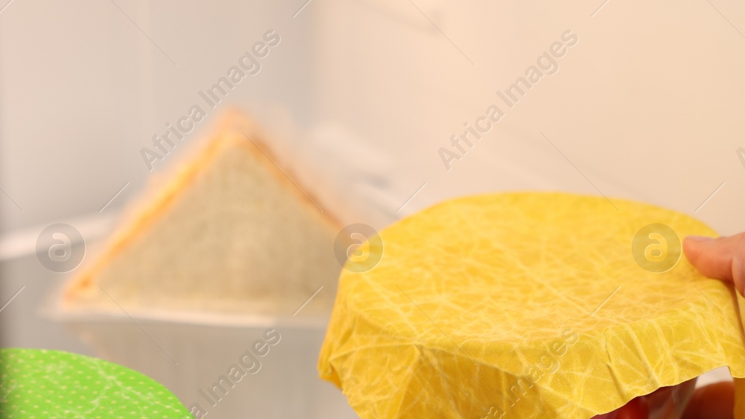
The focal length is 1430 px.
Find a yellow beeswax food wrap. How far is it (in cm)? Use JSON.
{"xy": [523, 329], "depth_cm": 48.6}
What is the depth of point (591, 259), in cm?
54.9
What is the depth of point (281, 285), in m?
0.846
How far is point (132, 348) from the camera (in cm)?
81.5
